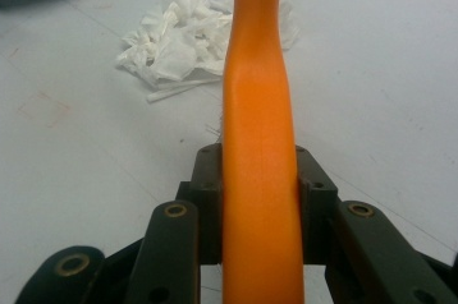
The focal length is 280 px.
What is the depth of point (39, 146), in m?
0.219
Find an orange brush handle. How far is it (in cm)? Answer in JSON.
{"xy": [262, 262], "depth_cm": 7.3}
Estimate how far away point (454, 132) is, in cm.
19.6
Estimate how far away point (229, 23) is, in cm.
25.1
